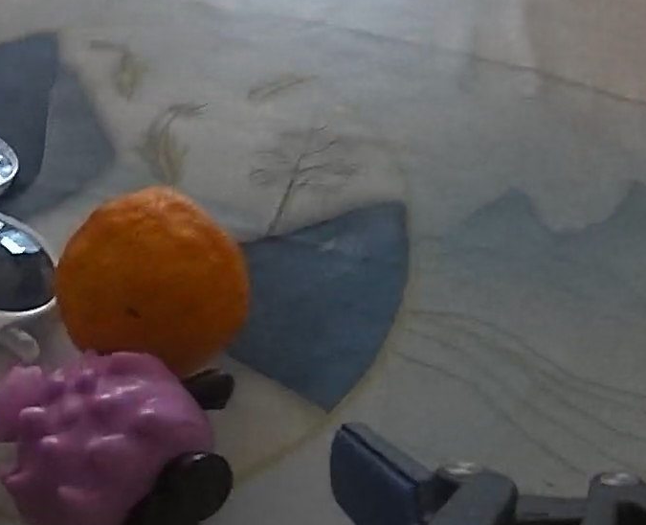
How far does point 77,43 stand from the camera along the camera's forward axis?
31.8 centimetres

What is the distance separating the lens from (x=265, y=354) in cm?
22.2

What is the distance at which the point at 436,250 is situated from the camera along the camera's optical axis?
10.23 inches

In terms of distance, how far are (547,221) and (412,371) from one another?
0.311ft

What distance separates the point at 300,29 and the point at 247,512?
0.239 meters

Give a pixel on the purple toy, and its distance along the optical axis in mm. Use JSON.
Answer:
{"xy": [100, 460], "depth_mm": 147}

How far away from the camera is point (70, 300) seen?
19.0 cm

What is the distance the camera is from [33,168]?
10.32 inches

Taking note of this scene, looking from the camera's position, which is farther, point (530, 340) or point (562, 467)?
point (530, 340)

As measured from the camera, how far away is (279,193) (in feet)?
0.881

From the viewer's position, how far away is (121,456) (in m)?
0.149

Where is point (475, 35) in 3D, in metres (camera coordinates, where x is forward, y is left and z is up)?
(0.358, -0.084, 0.117)

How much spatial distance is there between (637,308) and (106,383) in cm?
19.8

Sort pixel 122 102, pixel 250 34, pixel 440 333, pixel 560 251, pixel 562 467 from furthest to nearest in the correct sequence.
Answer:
pixel 250 34 → pixel 122 102 → pixel 560 251 → pixel 440 333 → pixel 562 467

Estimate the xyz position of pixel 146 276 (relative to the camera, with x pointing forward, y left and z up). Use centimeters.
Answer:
(17.8, 4.5, -0.4)

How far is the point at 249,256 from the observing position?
0.811 ft

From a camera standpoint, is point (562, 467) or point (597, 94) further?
point (597, 94)

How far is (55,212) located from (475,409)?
0.163 meters

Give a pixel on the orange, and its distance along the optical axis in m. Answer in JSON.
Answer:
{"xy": [152, 275], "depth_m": 0.178}
